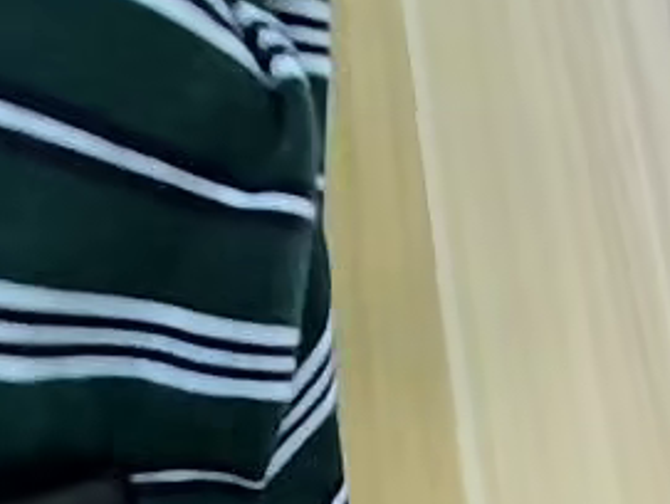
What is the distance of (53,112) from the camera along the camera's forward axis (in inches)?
3.30

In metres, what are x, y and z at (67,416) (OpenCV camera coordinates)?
(-0.030, 0.018, 0.084)

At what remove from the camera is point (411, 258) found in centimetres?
20.0

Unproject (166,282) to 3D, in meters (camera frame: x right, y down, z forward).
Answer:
(-0.021, 0.004, 0.097)

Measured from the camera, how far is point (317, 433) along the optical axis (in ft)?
0.438

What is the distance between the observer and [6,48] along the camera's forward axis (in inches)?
3.17

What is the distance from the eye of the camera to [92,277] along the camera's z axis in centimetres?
8.6

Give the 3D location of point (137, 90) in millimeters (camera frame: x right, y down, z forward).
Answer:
(-26, -20, 108)

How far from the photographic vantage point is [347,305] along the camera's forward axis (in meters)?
0.173

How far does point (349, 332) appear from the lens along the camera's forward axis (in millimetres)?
170

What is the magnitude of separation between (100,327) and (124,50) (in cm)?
3.8

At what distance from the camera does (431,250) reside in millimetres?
207

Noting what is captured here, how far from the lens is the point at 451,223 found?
0.220 m
